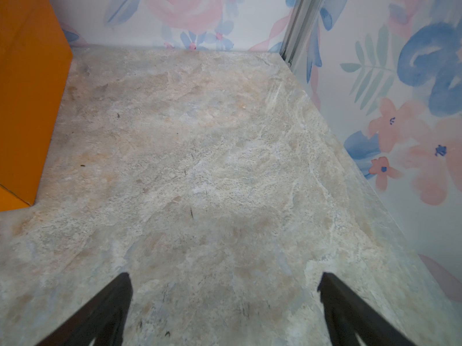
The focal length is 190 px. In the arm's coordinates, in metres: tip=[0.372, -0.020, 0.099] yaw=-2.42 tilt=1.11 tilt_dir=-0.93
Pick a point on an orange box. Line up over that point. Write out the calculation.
Orange box: at (11, 105)
Where the gripper would land: (216, 302)
Error right in the picture ~ -0.190 m
Error up in the picture ~ 0.127 m
Picture right, in the arm's axes = (cos(yaw), sin(yaw)) = (cos(-2.42), sin(-2.42)) = (-0.751, -0.661)
Picture up, in the arm's axes = (-sin(yaw), cos(yaw)) = (0.661, -0.751)
Move = error right * picture right + error up * picture up = -0.190 * (-0.751, -0.661) + 0.127 * (0.661, -0.751) = (0.227, 0.030) m
Goal = tip + move = (0.372, -0.020) + (0.227, 0.030) = (0.599, 0.010) m
Length of the move = sqrt(0.227**2 + 0.030**2) = 0.229 m
Lined up already (within 0.02 m)? 0.229 >= 0.02, so no
